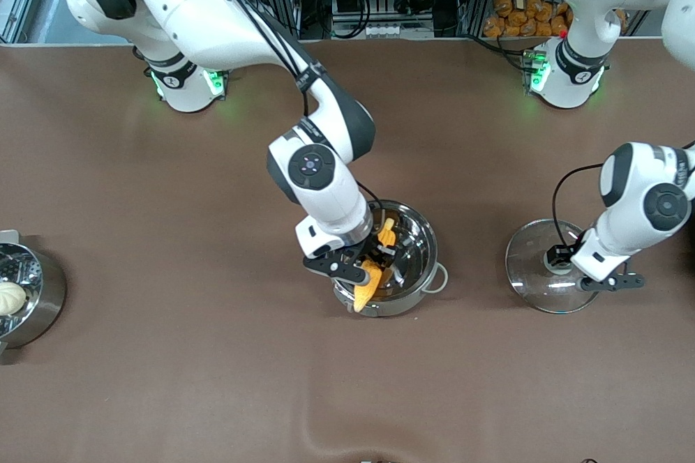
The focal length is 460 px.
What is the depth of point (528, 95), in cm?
127.2
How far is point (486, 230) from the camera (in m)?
1.137
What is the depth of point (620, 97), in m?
1.264
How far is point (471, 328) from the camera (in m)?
1.056
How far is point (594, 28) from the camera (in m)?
1.021
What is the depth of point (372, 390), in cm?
101.4
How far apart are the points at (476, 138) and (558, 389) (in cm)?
65.8
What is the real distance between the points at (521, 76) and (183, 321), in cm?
111.2
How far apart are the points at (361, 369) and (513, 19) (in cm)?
185.9
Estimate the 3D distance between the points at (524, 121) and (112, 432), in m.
1.252
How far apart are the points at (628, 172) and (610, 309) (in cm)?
45.7
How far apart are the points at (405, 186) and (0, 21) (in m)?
2.480
